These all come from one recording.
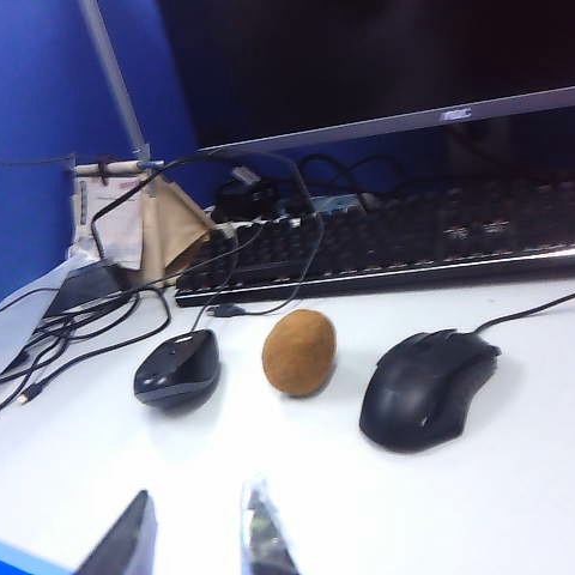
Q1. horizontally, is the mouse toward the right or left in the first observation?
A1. right

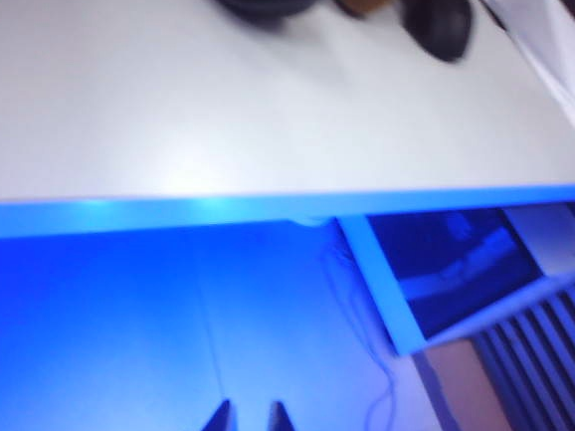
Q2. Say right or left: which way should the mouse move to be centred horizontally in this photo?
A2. left

